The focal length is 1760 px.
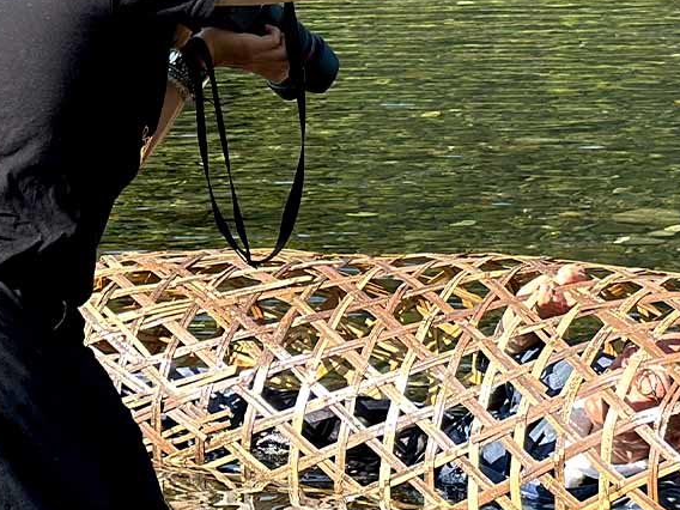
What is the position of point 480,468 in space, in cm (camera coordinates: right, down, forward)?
(54, 81, 669)

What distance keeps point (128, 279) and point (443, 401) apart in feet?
5.57

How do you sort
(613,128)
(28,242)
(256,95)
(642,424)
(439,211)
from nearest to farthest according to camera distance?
(28,242) < (642,424) < (439,211) < (613,128) < (256,95)

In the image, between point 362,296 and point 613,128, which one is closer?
point 362,296

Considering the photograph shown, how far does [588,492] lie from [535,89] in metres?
9.29

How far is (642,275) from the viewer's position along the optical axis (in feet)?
22.4

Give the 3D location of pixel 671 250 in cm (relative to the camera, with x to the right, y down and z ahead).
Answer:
(196, -2, 1039)

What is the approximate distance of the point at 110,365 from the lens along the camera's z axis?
7.38m

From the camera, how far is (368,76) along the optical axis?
16.8 m

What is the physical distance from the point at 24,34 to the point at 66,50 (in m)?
0.11

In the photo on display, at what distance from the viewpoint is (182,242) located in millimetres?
11234

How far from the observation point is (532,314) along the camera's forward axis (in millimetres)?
6640

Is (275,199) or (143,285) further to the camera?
(275,199)

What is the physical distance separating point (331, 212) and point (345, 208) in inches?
5.0

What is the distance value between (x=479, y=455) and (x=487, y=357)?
1.48 ft

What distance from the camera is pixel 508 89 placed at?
1594cm

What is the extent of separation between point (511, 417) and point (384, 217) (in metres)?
5.17

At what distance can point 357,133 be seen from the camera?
14.3 meters

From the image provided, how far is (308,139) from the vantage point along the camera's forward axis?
13942mm

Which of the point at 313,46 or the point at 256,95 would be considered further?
the point at 256,95

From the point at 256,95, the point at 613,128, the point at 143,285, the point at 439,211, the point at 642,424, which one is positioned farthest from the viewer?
the point at 256,95

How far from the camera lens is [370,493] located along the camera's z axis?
6827mm

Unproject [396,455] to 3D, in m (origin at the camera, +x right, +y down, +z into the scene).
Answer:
(0.22, 0.79, 6.89)
